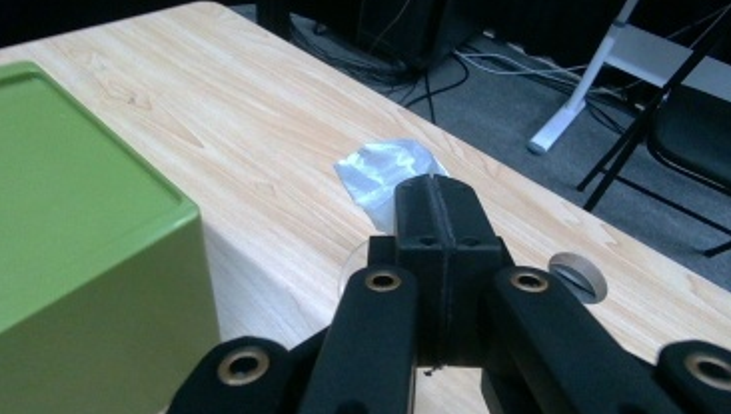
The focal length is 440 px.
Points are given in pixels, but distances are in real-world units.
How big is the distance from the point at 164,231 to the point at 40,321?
0.045 meters

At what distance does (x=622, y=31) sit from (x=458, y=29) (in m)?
0.588

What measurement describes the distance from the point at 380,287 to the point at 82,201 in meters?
0.149

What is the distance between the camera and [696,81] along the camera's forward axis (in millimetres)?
1335

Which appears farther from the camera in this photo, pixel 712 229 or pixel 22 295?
pixel 712 229

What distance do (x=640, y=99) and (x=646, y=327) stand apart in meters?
1.858

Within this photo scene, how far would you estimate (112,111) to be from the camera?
1.312 ft

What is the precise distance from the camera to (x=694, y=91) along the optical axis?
102.8 centimetres

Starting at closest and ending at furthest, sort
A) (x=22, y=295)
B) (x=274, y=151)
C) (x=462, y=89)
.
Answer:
(x=22, y=295), (x=274, y=151), (x=462, y=89)

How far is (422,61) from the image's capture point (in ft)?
5.286

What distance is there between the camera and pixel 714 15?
1467 millimetres

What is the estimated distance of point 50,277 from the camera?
14.7 cm

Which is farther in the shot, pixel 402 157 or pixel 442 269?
pixel 402 157

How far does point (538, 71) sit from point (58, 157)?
203.5 cm

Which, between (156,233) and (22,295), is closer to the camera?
(22,295)

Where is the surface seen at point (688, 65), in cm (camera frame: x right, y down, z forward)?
(64.8, -28.5, 82.6)

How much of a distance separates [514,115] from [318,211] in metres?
1.497

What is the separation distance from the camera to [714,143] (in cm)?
86.4

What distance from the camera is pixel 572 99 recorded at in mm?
1662

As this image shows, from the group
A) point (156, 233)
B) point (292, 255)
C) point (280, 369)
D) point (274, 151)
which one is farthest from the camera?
point (274, 151)

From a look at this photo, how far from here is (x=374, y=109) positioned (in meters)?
0.469

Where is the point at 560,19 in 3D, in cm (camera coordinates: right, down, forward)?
(86.1, -83.0, 184.3)

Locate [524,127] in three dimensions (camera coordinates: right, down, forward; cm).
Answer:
(60.7, -30.5, 161.8)
